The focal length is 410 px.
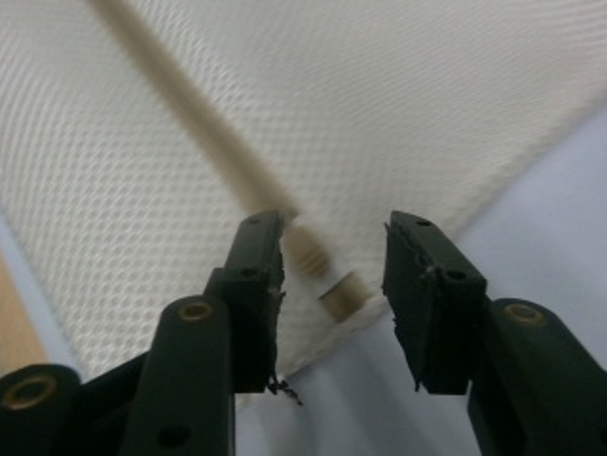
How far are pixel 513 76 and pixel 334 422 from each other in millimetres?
149

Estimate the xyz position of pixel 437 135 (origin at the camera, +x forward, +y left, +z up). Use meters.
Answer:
(0.161, -0.052, 0.036)

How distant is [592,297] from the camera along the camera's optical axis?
5.55 inches

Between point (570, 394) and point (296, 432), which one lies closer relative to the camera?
point (570, 394)

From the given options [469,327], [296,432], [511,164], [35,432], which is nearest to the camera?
[35,432]

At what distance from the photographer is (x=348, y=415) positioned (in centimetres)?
13.0

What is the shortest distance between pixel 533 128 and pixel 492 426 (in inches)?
5.05

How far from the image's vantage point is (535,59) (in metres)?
0.17

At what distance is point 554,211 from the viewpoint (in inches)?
5.91

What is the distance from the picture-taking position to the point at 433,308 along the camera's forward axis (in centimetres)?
7.1

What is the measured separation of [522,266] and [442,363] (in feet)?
0.29

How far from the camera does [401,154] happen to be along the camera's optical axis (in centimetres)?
15.8

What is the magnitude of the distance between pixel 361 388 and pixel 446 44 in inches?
5.63

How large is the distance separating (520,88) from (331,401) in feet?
0.46

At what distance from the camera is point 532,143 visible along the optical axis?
0.506ft

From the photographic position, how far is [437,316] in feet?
0.23

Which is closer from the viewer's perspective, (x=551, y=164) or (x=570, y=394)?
(x=570, y=394)

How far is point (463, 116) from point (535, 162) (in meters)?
0.03

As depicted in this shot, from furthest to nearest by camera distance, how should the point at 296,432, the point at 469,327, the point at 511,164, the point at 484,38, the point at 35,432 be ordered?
the point at 484,38
the point at 511,164
the point at 296,432
the point at 469,327
the point at 35,432

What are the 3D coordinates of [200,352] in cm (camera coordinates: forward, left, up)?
(6.1, 1.6, -1.9)

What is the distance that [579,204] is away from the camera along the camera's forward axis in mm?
151

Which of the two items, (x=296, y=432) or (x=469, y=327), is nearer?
(x=469, y=327)

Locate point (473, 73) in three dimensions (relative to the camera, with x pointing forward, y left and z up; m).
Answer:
(0.171, -0.070, 0.064)
